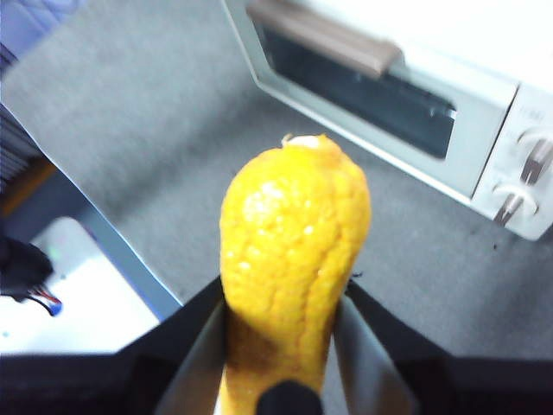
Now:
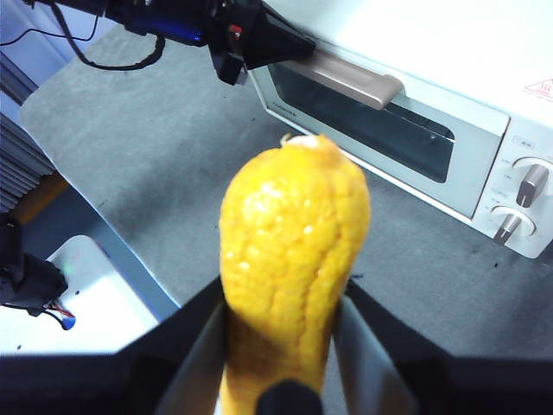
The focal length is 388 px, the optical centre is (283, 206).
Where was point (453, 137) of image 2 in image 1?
[454, 110]
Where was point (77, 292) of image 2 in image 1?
[62, 276]
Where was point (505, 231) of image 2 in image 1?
[506, 212]
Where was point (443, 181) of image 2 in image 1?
[443, 158]
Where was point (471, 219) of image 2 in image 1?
[470, 199]
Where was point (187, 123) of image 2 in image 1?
[175, 99]
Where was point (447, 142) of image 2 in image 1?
[447, 115]
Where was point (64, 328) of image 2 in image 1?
[51, 314]
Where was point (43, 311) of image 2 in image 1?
[29, 297]
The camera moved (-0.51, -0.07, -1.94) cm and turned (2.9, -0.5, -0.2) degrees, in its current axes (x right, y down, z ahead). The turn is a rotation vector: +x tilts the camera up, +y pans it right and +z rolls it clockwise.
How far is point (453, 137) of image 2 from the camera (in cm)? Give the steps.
Match in image 1: (454, 110)
Lens distortion: small
Without the rotation = (454, 110) rotated by (-2.9, 0.5, 0.2) degrees = (456, 131)
Parallax in y = 131 - 137 = -6 px, too small to triangulate
Depth ≈ 31.2 cm
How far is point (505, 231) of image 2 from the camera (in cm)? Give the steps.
Match in image 1: (506, 212)
Lens distortion: small
Without the rotation = (506, 212) rotated by (-2.9, 0.5, 0.2) degrees = (511, 233)
Parallax in x = 511 - 505 = 6 px, too small to triangulate
Depth ≈ 32.3 cm
